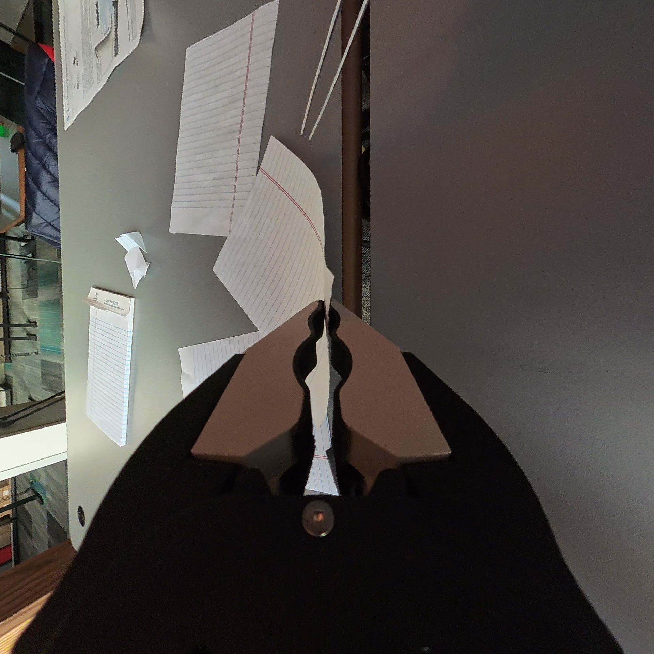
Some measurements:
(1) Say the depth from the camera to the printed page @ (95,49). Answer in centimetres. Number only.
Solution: 38.9
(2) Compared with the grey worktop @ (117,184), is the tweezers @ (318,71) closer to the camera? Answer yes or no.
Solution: yes
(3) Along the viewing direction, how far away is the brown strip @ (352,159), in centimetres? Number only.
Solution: 18.5
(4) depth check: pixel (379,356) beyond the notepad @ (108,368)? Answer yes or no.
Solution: no
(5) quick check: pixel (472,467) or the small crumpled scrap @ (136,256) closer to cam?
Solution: pixel (472,467)
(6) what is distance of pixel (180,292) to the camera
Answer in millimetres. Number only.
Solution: 296
